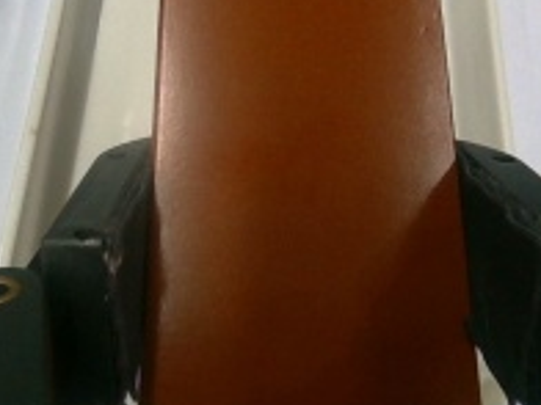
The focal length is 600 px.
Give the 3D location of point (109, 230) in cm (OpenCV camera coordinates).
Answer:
(-1.8, 0.3, 6.6)

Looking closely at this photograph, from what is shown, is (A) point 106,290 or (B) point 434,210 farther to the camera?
(B) point 434,210

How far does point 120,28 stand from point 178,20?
0.201m

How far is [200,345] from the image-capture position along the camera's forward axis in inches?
3.11

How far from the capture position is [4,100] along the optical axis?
0.833 ft

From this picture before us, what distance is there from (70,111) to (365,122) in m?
0.198

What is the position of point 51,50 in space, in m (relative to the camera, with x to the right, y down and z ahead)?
(-0.086, -0.059, 0.226)

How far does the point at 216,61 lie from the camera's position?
87mm

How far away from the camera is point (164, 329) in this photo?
0.080m

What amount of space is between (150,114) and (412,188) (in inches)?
7.91

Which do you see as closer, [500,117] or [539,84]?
[500,117]

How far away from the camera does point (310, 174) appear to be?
84 mm

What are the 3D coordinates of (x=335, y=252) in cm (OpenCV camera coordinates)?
(0.9, 0.7, 8.2)

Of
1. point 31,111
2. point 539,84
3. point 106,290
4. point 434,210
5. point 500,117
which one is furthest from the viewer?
point 539,84

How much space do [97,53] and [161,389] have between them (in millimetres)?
220

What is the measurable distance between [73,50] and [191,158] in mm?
201

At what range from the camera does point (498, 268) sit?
0.254 feet

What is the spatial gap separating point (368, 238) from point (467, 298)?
16 mm

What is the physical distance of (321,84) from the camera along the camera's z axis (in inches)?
3.42

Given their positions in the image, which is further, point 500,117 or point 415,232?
point 500,117

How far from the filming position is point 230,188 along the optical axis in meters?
0.083

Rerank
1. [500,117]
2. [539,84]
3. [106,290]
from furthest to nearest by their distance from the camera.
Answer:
[539,84] → [500,117] → [106,290]

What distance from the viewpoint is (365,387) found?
0.080 m
